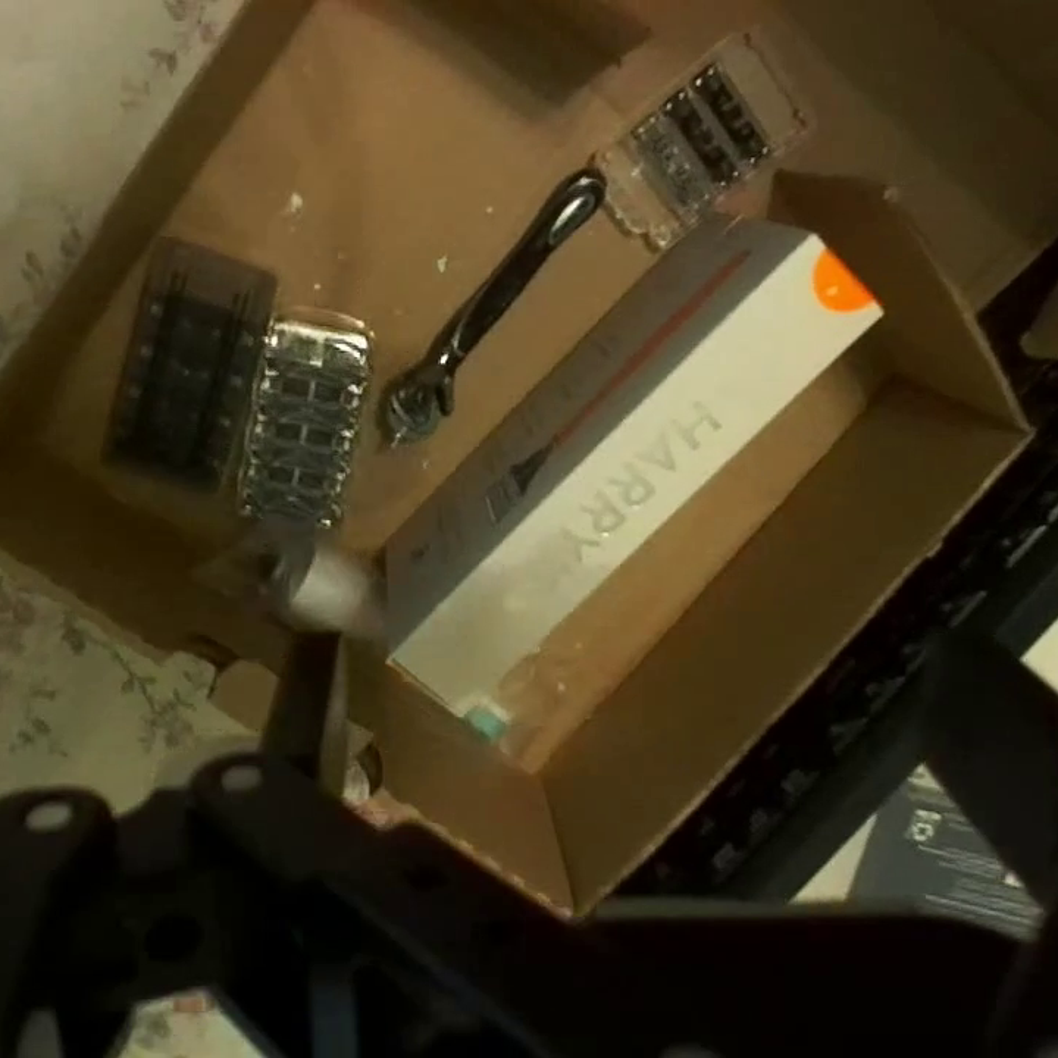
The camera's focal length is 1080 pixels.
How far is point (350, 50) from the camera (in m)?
0.400
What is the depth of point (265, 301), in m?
0.412
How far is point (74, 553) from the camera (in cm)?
38.8
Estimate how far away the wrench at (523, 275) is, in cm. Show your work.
Actual span ≈ 13.3 cm
Edges: (385, 440), (606, 177)
Apparent span = sqrt((606 - 385)^2 + (440 - 177)^2) = 344 px
Depth = focal length * actual span / apparent span = 1080 * 13.3 / 344 = 41.8 cm
